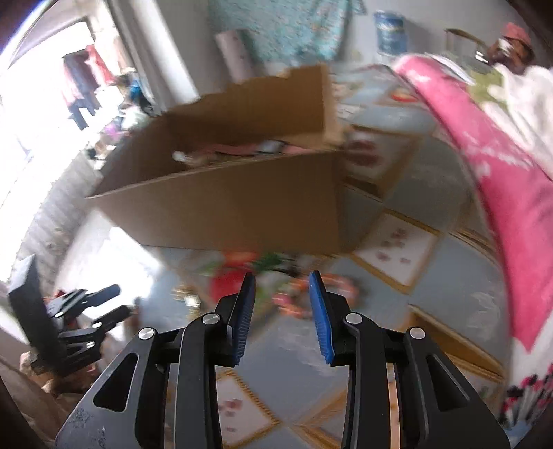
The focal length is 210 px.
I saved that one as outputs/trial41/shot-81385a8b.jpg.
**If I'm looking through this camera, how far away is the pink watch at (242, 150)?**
Roughly 0.331 m.

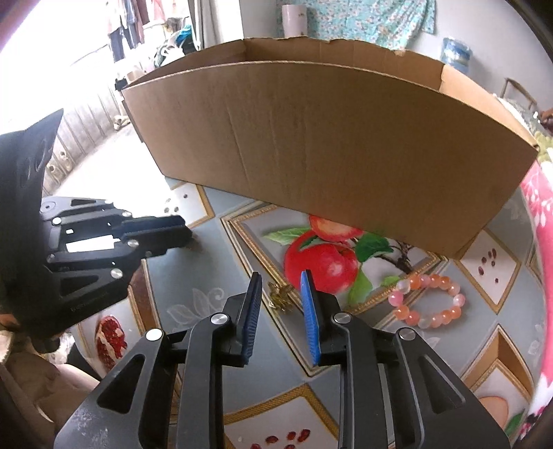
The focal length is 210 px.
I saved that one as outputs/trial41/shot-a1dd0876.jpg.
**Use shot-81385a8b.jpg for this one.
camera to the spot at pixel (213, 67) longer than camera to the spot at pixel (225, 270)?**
Yes

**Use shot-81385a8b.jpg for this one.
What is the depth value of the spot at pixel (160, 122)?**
It's 0.285 m away.

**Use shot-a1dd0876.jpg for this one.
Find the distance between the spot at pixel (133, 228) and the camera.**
It's about 0.122 m away.

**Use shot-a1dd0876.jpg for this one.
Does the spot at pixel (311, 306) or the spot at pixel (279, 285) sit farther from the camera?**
My answer is the spot at pixel (279, 285).

